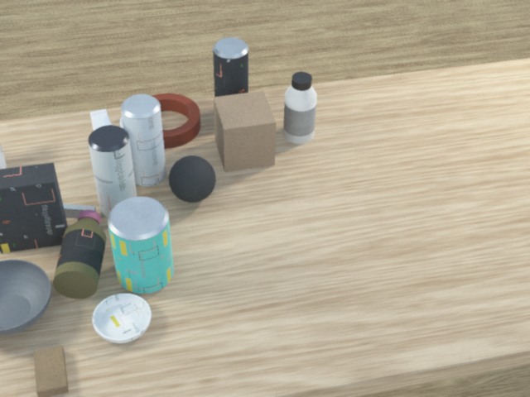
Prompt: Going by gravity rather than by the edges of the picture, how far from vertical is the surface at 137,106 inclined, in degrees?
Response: 90

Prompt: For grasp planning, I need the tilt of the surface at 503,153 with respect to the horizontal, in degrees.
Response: 0

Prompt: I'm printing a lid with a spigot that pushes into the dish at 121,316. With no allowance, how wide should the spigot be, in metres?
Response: 0.07

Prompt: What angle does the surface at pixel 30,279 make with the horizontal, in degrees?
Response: 42

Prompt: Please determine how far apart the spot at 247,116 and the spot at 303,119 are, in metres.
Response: 0.10

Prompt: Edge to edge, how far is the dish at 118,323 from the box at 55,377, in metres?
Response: 0.04

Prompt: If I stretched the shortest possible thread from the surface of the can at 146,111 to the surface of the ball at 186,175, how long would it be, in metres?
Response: 0.02

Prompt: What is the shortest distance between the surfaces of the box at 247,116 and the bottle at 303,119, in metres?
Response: 0.03

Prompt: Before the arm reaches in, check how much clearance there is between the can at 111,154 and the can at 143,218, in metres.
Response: 0.07

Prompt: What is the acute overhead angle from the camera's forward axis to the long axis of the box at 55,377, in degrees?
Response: 16

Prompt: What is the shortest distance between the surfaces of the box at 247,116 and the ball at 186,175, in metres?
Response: 0.03

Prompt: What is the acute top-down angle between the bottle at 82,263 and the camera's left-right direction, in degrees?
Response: 90

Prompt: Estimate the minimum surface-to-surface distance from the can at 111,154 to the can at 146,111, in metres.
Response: 0.02

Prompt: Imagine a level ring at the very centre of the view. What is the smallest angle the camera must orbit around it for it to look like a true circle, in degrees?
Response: 45

